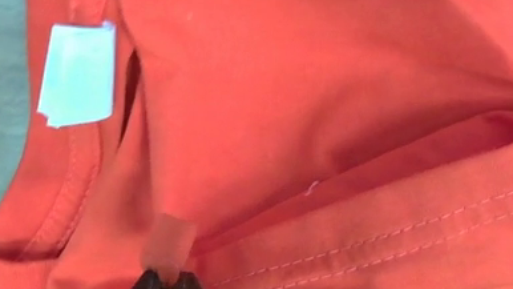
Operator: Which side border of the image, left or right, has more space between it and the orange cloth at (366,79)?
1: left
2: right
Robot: 1
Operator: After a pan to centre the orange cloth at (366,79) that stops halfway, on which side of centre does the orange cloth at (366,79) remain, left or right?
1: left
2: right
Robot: 2
